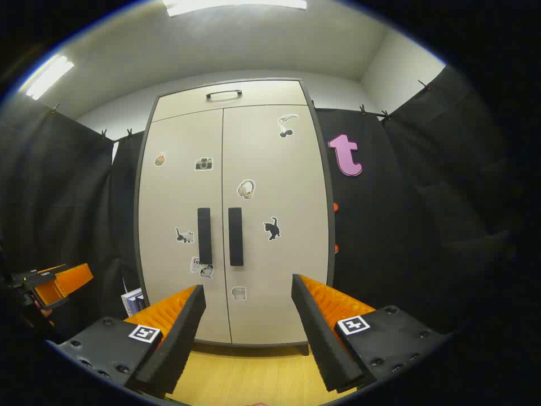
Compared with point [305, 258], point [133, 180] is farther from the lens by 55.3cm.
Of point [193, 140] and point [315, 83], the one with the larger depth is point [315, 83].
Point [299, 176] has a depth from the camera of 43.7cm.
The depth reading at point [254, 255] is 41.3cm.
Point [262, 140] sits 45.3cm from the camera.
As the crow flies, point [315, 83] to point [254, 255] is 195.0cm.
